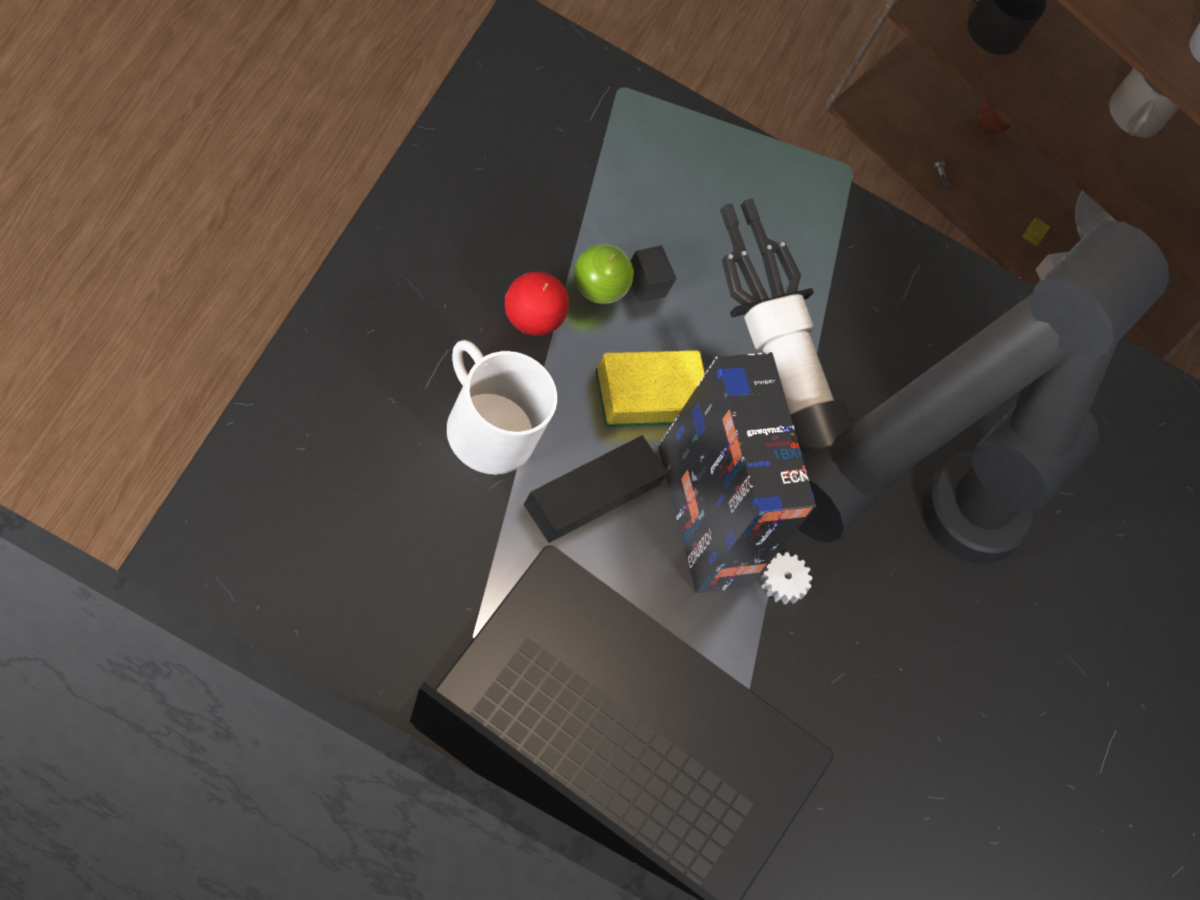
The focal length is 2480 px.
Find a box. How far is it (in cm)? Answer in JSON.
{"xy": [735, 472], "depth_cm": 228.7}
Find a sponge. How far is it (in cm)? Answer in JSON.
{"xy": [646, 386], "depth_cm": 245.7}
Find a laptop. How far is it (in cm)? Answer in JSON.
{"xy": [623, 732], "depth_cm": 231.4}
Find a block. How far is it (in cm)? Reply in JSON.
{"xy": [652, 274], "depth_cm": 251.2}
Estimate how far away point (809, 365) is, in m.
2.418
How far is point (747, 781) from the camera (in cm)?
232.7
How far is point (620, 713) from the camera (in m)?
2.323
